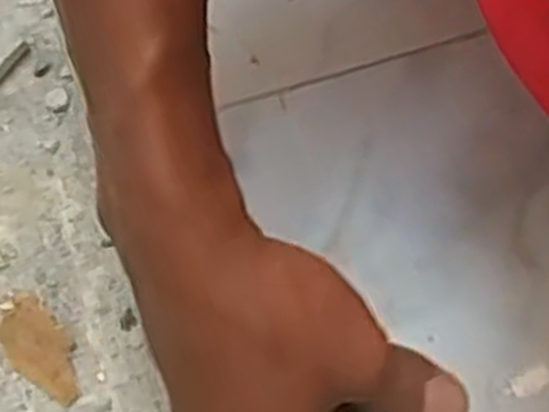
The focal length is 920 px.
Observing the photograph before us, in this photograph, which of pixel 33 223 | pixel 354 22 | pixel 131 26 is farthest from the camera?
pixel 354 22

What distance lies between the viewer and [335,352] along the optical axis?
0.28 metres

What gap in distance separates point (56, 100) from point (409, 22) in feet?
0.63

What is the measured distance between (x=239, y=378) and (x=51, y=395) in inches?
6.88

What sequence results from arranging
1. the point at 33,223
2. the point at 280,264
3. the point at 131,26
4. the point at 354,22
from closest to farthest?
the point at 131,26 → the point at 280,264 → the point at 33,223 → the point at 354,22

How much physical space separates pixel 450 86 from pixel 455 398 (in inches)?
8.63

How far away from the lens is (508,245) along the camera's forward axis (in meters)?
0.47

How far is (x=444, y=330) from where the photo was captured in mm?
453

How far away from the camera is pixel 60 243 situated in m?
0.45

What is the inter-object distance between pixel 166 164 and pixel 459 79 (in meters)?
0.28

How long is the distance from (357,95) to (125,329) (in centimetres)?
16.8

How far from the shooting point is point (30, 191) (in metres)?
0.45

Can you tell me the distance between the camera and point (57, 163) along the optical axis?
45.3 centimetres

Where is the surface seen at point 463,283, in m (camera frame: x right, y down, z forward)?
(0.090, 0.037, 0.462)

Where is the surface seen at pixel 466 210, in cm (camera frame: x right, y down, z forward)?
(9.4, 0.2, 47.7)

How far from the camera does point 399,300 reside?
1.484ft

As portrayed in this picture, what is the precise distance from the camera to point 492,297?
0.46m

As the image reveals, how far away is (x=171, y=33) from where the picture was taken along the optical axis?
0.25m

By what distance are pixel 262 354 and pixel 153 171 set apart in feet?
0.21

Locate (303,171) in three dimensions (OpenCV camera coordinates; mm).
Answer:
(14, -17, 460)

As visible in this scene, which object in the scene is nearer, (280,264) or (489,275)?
(280,264)

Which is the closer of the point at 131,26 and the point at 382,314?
the point at 131,26
